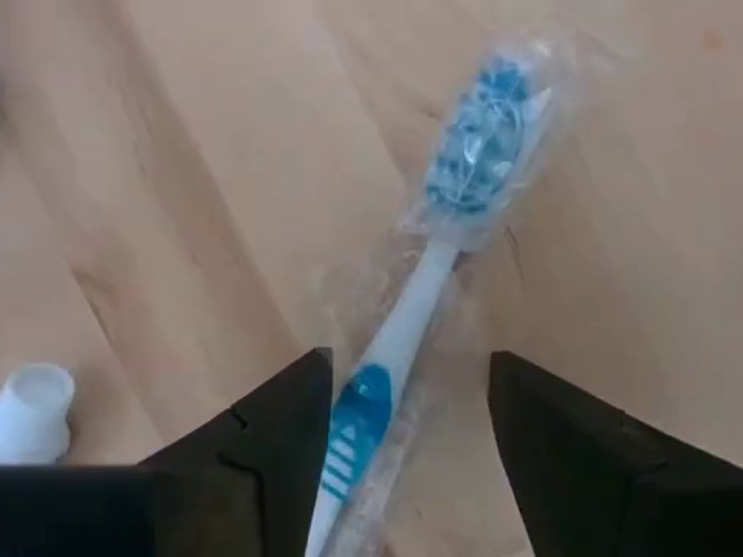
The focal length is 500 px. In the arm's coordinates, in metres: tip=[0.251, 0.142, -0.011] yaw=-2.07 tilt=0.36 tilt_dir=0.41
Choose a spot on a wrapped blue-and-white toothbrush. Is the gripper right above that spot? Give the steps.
Wrapped blue-and-white toothbrush: pixel (424, 287)
Going straight down, the gripper lands at: (422, 363)
Error right in the picture ≈ 0.000 m
Error up in the picture ≈ 0.017 m
Picture right, in the arm's axes = (cos(yaw), sin(yaw)) = (cos(-2.07), sin(-2.07)) = (-0.479, -0.878)
Picture up, in the arm's axes = (-sin(yaw), cos(yaw)) = (0.878, -0.479)
Move = error right · picture right + error up · picture up = 0.000 · (-0.479, -0.878) + 0.017 · (0.878, -0.479) = (0.015, -0.008) m
New position = tip + move = (0.251, 0.142) + (0.015, -0.008) = (0.266, 0.134) m
Length of the move = √(0.015² + (-0.008)²) = 0.017 m
Lined up (within 0.02 m)? 0.017 < 0.02, so yes
